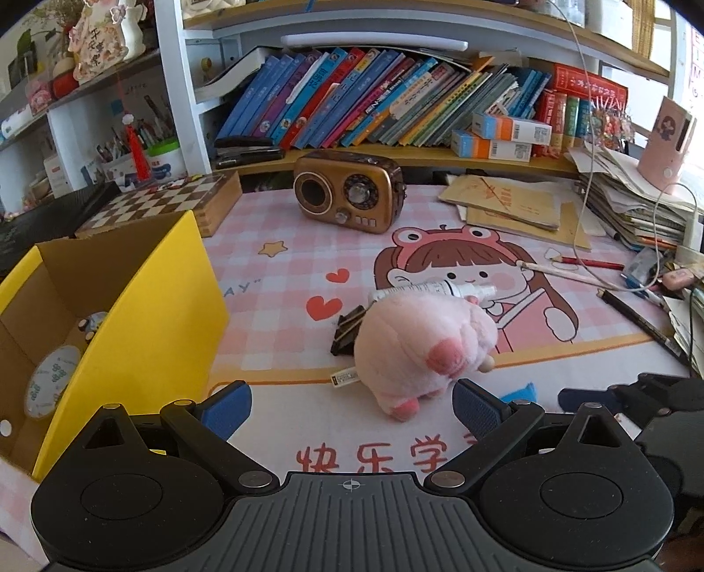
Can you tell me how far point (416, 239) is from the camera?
0.385 m

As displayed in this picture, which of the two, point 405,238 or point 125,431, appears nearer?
point 125,431

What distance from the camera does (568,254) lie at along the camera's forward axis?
35.6cm

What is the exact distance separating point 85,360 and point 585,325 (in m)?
0.392

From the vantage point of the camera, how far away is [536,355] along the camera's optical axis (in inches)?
9.80

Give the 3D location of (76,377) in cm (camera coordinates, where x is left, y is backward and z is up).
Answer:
(12.9, -10.9, -3.4)

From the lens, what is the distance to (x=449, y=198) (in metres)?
0.452

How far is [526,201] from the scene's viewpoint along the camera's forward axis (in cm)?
43.7

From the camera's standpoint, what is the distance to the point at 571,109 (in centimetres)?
49.8

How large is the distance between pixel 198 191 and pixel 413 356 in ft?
1.374

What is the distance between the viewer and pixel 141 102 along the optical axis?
1.997 ft

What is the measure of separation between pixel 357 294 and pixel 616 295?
0.306 metres

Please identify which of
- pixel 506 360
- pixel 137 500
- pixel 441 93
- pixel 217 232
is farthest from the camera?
pixel 441 93

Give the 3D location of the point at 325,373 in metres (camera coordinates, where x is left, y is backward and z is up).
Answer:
(0.022, -0.251, -0.054)

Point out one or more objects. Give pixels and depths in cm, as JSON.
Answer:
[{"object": "yellow box", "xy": [145, 317], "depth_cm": 17.0}]

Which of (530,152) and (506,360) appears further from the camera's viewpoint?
(530,152)

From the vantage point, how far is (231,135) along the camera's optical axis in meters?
0.526

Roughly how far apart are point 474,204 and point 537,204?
0.109 m
